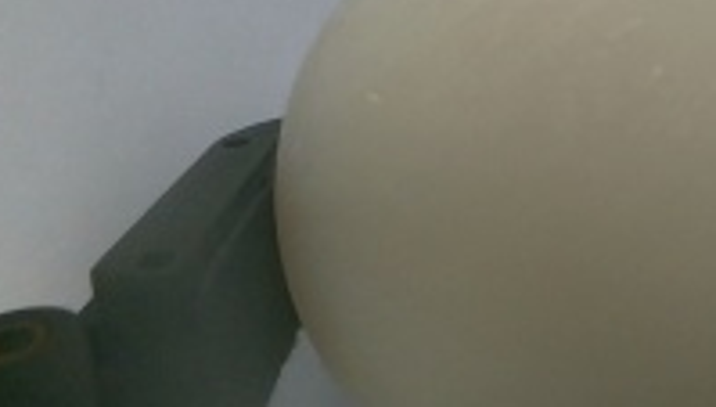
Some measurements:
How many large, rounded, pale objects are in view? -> There is one large, rounded, pale object.
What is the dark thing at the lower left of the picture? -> A gripper finger
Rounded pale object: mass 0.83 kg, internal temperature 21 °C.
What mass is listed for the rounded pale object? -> The listed mass is 0.83 kg.
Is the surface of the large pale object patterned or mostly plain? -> It is mostly plain and smooth, with a couple of tiny light specks.
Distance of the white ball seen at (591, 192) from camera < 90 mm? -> Yep.
